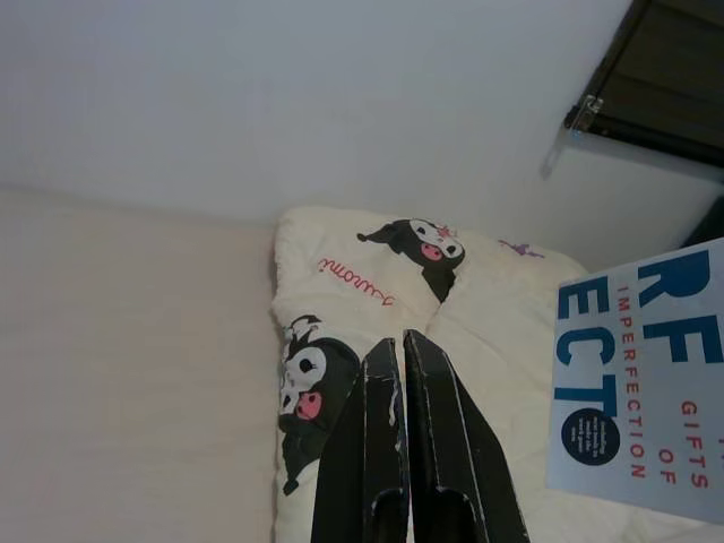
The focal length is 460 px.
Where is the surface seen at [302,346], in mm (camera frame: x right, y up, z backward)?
(-78, -94, -576)

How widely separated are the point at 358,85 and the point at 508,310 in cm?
45.4

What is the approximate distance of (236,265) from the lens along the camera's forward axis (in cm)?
78.5

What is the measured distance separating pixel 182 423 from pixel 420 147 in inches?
24.38

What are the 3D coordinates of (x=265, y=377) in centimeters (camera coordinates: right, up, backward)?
(-13.2, -14.0, -61.0)

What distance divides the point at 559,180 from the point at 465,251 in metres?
0.301

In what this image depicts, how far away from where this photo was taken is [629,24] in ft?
2.674

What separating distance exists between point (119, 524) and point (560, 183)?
3.096 ft

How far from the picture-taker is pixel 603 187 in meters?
0.993

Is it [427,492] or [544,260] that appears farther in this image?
[544,260]

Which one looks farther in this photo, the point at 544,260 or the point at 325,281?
the point at 544,260

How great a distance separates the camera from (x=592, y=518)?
49.8cm

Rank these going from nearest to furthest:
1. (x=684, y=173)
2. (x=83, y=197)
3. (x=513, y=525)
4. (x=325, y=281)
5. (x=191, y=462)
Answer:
1. (x=513, y=525)
2. (x=191, y=462)
3. (x=325, y=281)
4. (x=83, y=197)
5. (x=684, y=173)

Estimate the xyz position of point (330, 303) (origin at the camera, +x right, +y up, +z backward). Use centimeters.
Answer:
(-4.8, -4.6, -66.0)

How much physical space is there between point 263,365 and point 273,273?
8.41 inches

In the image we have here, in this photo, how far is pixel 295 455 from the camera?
0.475 metres

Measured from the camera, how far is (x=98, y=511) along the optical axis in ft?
1.409

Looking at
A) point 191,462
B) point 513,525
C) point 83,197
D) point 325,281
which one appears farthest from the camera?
point 83,197

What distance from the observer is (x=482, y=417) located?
0.268 ft

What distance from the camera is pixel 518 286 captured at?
786 millimetres

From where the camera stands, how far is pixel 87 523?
420 mm

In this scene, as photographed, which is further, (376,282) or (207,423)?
(376,282)

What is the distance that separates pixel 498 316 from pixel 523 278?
15.1 centimetres
